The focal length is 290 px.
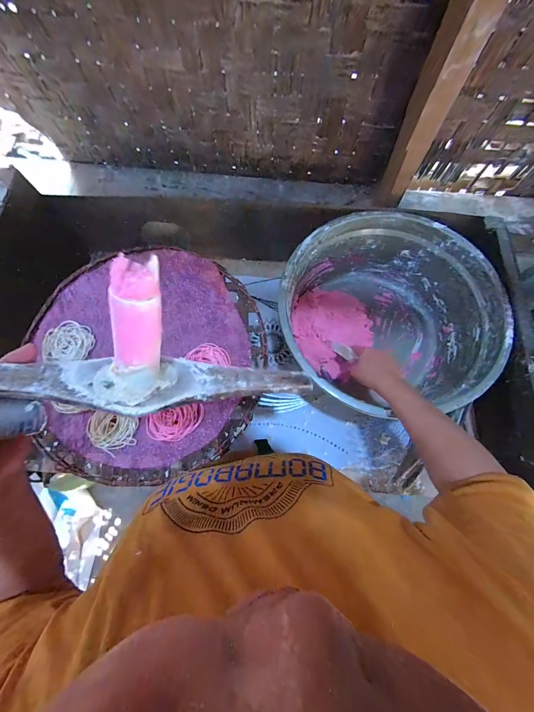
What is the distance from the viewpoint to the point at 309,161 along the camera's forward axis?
2.162ft

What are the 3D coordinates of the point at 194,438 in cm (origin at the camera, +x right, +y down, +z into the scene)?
(-10.5, 12.0, 41.7)

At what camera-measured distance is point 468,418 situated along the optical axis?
0.608 m

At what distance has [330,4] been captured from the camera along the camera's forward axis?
0.411 metres

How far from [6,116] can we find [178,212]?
548mm

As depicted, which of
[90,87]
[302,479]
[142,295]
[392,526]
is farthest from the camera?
[90,87]

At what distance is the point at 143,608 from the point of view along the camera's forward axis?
209 millimetres

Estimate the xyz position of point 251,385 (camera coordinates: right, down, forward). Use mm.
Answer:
(-15, 29, 275)

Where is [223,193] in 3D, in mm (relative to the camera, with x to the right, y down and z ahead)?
(-103, -386, 679)

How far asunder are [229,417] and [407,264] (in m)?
0.551

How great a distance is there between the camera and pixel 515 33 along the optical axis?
432 mm

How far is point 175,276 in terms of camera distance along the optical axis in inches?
19.58

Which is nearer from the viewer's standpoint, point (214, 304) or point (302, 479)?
point (302, 479)

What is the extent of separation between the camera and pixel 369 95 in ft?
1.693

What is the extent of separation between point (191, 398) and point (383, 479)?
20.05 inches

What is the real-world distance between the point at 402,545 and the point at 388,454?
0.420 meters

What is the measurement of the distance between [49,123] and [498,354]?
3.442 feet

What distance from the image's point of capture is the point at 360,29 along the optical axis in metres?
0.436

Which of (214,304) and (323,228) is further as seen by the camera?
(323,228)

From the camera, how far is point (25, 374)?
223mm

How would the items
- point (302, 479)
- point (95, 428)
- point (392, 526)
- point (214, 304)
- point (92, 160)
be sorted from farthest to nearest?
point (92, 160)
point (214, 304)
point (95, 428)
point (302, 479)
point (392, 526)

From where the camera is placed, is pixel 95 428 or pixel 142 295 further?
pixel 95 428

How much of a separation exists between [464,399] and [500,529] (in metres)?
0.280
